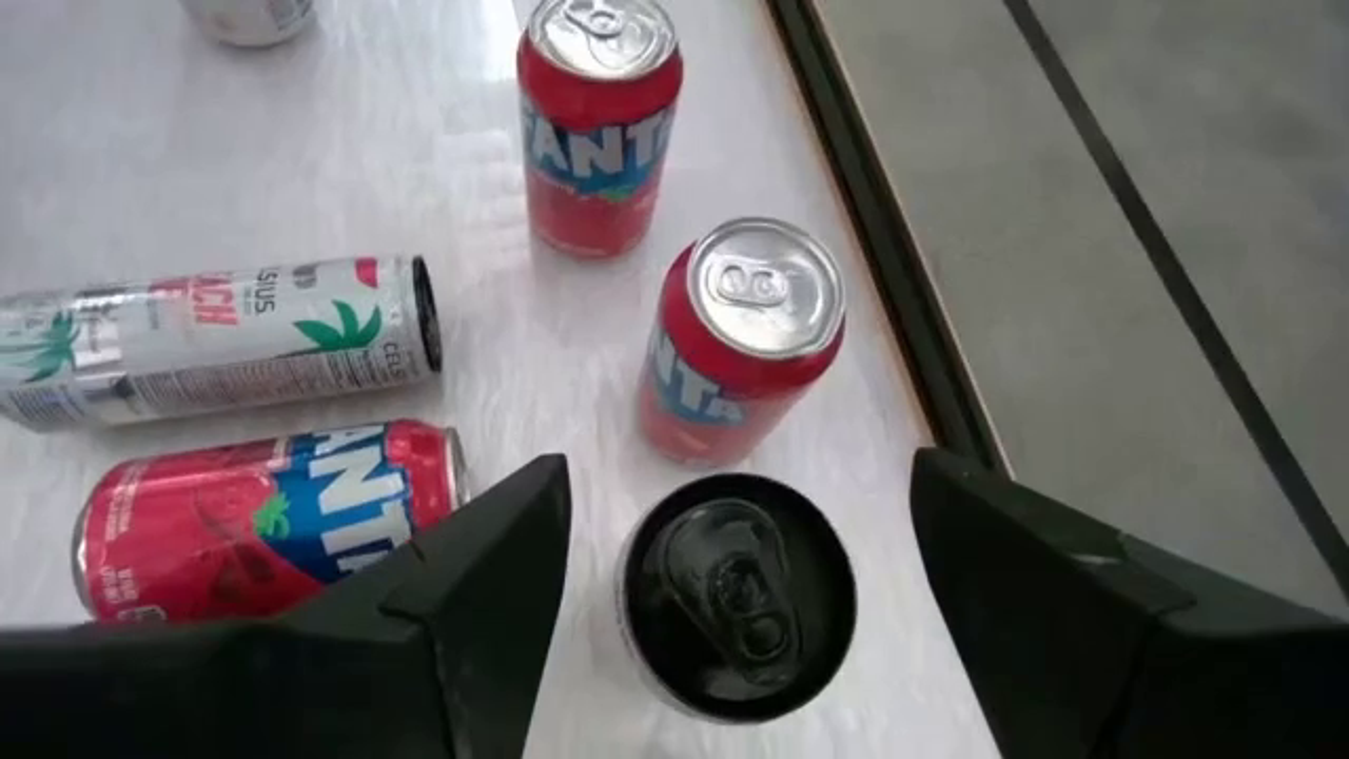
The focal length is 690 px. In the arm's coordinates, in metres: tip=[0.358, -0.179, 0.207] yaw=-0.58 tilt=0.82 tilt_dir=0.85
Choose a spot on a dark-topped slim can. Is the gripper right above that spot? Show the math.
Dark-topped slim can: pixel (738, 587)
Going straight down, the gripper lands at: (682, 567)
Offset right in the image ~ 0.014 m
Offset up in the image ~ -0.004 m
Image right, in the arm's axes = (cos(yaw), sin(yaw)) = (cos(-0.58), sin(-0.58)) = (0.836, -0.548)
Image up, in the arm's axes = (-sin(yaw), cos(yaw)) = (0.548, 0.836)
Move = offset right * image right + offset up * image up = 0.014 * (0.836, -0.548) + (-0.004) * (0.548, 0.836) = (0.010, -0.011) m
Target = tip + move = (0.358, -0.179) + (0.010, -0.011) = (0.368, -0.190) m
Distance to move = sqrt(0.010**2 + (-0.011)**2) = 0.015 m
Lined up (within 0.02 m)? 0.015 < 0.02, so yes
